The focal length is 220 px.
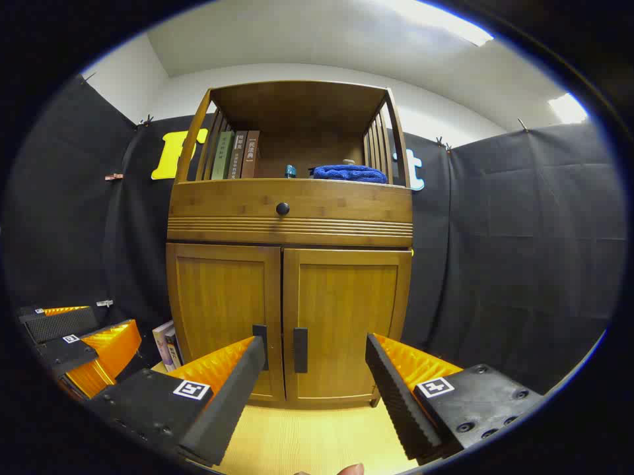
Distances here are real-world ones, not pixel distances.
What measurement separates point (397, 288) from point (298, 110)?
753 millimetres

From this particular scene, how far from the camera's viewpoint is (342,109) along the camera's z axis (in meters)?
0.659

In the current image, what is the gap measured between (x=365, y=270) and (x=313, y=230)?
5.64 inches

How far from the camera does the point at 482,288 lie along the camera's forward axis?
0.858m

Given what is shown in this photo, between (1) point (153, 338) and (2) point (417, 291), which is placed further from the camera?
(2) point (417, 291)

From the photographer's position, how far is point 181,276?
0.393m

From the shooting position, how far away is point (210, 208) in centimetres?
40.9

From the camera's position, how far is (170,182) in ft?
2.564

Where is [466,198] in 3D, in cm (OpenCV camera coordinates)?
(91.2, -27.7, 104.2)

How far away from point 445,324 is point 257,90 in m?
1.626

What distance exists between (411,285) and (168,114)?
1.898m

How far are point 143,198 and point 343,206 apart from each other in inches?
37.30

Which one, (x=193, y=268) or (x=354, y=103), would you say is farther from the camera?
(x=354, y=103)

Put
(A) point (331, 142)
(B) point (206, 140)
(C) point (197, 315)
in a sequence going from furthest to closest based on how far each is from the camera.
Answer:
(A) point (331, 142) > (B) point (206, 140) > (C) point (197, 315)

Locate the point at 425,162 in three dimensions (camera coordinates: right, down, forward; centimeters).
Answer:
(69.1, -54.3, 114.7)

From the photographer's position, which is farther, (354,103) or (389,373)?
(354,103)

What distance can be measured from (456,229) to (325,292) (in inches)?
43.38

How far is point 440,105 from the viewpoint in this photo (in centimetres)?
128.4

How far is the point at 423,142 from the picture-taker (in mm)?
1166

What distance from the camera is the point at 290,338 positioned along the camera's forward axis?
15.99 inches

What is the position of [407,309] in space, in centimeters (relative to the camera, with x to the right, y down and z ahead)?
(54.4, 48.8, 112.4)

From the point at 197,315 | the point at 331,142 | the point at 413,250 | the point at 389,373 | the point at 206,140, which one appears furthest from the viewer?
the point at 413,250

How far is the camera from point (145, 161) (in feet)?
2.472
